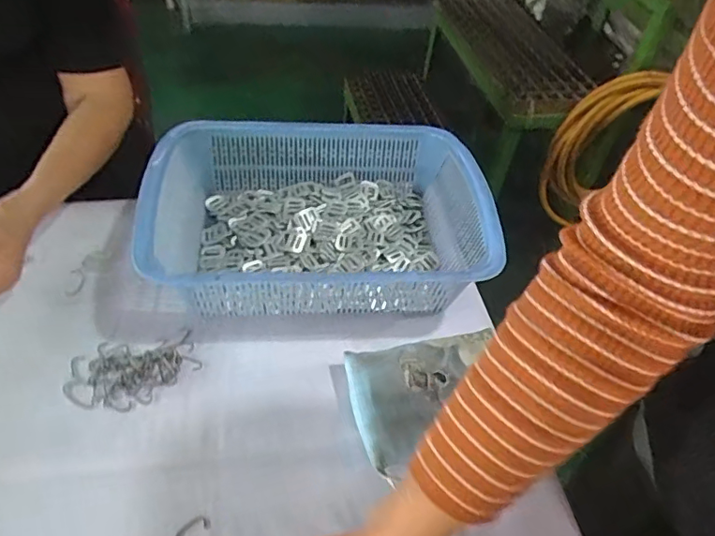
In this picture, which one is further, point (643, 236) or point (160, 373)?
point (160, 373)

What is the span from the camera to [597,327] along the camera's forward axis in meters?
0.28

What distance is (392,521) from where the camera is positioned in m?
0.31

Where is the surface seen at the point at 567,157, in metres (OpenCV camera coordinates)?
(0.492, -0.258, 1.241)

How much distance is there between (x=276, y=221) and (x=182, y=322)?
170mm

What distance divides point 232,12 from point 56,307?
197.4cm

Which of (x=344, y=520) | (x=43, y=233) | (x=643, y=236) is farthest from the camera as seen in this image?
(x=43, y=233)

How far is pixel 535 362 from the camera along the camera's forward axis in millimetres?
280

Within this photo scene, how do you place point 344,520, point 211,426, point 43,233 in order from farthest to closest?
point 43,233 → point 211,426 → point 344,520

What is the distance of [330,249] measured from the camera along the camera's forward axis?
62.1 cm

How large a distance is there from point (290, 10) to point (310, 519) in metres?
2.18

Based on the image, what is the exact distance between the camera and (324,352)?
0.54 m

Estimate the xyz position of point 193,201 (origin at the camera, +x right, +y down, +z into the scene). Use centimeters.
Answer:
(-19.8, -8.1, 63.9)

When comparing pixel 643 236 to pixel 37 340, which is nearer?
pixel 643 236

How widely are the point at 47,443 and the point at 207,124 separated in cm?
37.3

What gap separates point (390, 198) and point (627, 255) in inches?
17.61

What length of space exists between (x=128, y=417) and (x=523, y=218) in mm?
1519

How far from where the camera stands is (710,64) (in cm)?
21.0

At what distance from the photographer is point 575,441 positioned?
29.5cm

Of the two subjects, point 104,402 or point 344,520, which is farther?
point 104,402

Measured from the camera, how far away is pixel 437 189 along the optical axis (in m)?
0.68

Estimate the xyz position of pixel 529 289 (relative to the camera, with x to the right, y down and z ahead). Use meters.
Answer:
(0.100, 0.012, 0.307)

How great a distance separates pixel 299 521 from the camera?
42.8 cm
